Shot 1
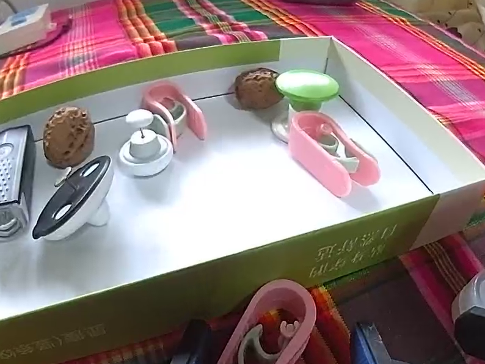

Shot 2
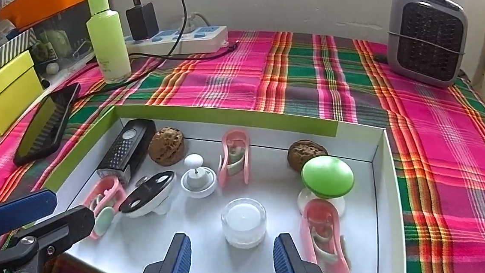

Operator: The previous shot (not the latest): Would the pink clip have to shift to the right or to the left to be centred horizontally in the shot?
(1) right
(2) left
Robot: 1
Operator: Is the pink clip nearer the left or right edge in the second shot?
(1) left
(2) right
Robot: 2
